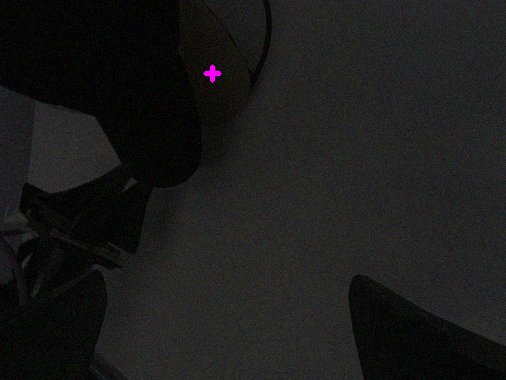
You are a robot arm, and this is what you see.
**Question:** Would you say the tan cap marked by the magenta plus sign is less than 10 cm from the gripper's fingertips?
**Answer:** no

